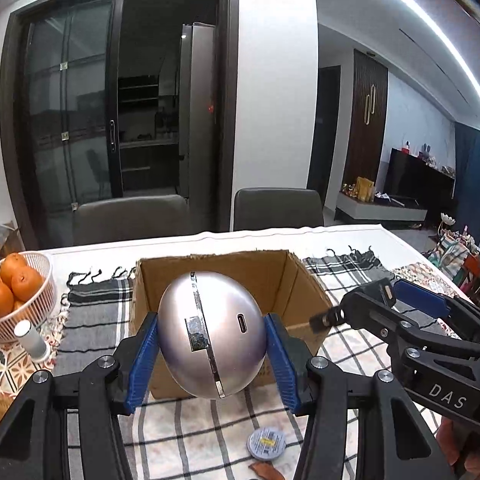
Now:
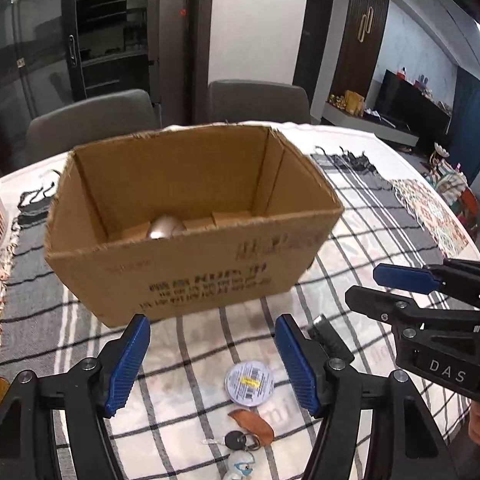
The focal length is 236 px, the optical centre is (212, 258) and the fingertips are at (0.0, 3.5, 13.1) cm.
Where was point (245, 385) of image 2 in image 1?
[264, 443]
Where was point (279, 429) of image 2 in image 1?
[289, 477]
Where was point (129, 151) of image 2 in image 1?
[182, 266]
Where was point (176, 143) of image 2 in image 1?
[217, 263]
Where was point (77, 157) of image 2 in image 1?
[142, 266]
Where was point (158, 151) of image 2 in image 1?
[203, 268]
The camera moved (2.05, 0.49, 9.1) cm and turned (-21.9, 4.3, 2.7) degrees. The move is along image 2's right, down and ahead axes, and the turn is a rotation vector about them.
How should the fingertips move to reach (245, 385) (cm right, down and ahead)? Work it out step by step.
Match in image 1: (264, 443)
Lens distortion: too large to triangulate
Depth by eye ≈ 20.6 cm
Right of the camera ≈ 3.3 cm
Down from the camera ≈ 12.5 cm
From the fingertips = (right, down, depth) - fingertips = (3.3, 12.5, 20.6) - (0.0, 3.5, 13.1) = (3.3, 9.0, 7.5) cm
Is that point where the fingertips would close? no
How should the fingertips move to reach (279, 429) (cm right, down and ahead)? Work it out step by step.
Match in image 1: (289, 477)
Lens distortion: too large to triangulate
Depth by eye ≈ 19.3 cm
Right of the camera ≈ 7.1 cm
Down from the camera ≈ 18.1 cm
From the fingertips = (right, down, depth) - fingertips = (7.1, 18.1, 19.3) - (0.0, 3.5, 13.1) = (7.1, 14.6, 6.2) cm
Is that point where the fingertips would close? no
